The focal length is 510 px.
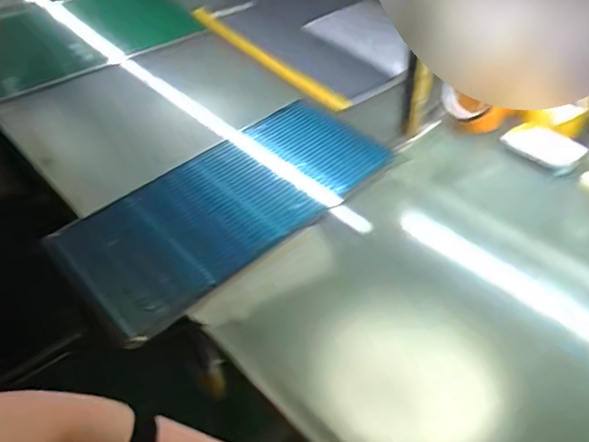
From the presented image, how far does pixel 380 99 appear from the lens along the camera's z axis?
1011 millimetres

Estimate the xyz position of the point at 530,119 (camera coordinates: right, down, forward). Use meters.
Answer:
(0.394, -0.168, 0.843)

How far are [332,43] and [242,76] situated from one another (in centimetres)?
27.5

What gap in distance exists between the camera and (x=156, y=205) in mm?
795

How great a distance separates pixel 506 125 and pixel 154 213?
1.982 feet

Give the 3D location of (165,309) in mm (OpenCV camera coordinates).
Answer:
(-173, 118, 679)

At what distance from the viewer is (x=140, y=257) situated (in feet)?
2.46

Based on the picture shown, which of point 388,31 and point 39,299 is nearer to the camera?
point 39,299

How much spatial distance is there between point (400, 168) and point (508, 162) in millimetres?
177

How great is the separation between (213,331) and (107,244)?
23.5cm

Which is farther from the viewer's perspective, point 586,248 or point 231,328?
point 586,248

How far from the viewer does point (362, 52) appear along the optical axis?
1.51m

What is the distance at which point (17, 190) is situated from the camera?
4.076 ft

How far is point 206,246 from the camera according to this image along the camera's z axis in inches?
29.32

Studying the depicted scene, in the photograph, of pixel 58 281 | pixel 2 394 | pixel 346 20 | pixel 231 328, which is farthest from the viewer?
pixel 346 20

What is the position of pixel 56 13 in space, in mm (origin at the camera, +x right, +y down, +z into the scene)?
(-1190, -1036, 2527)

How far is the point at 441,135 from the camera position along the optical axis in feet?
2.89

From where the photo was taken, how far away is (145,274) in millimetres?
729

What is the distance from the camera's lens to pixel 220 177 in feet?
2.77

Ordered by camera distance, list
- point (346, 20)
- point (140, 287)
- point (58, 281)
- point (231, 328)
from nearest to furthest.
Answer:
point (231, 328) < point (140, 287) < point (58, 281) < point (346, 20)

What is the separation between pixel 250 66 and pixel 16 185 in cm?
67.1

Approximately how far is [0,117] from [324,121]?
0.67 metres

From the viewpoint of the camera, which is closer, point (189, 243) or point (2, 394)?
point (2, 394)
